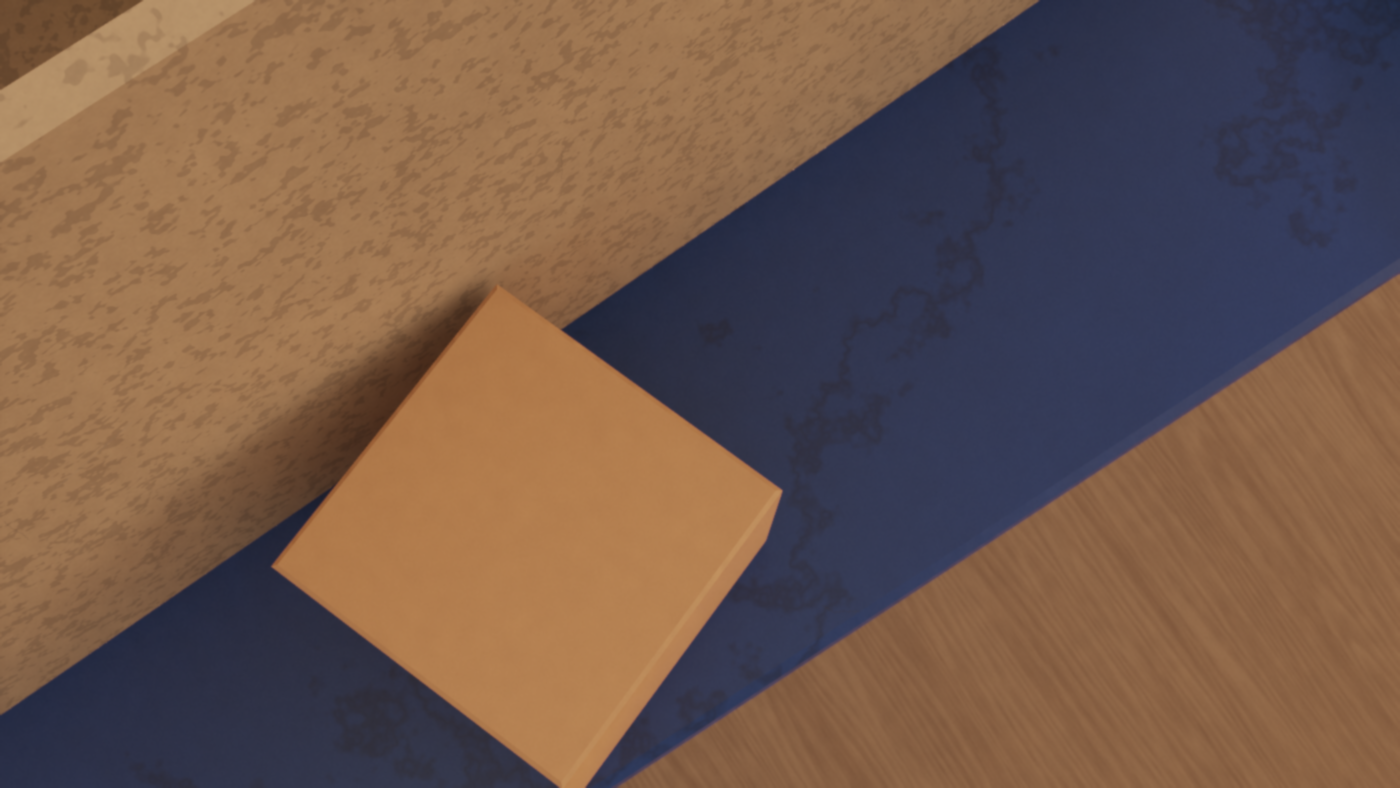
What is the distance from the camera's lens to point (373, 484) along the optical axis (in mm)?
270

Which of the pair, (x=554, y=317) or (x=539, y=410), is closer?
(x=539, y=410)

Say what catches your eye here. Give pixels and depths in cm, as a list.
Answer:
- cube (534, 538): 26.8 cm

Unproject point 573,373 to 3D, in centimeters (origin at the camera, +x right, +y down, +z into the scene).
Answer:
(-2.0, -0.3, 27.4)

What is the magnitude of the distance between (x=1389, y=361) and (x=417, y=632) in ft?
2.809

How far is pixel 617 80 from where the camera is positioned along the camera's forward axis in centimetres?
24.4

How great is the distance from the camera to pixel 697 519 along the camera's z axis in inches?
10.60

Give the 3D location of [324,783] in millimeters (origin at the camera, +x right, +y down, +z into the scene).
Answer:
(-70, 72, 316)

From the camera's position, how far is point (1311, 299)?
0.339 metres

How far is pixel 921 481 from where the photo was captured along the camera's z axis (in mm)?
329

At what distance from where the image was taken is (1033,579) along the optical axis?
962 mm

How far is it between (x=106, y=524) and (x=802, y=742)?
0.711 metres

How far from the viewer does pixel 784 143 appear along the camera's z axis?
0.324 metres

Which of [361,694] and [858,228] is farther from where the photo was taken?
[858,228]

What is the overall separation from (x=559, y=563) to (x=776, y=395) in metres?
0.080

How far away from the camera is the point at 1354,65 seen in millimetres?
350

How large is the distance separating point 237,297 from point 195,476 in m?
0.059
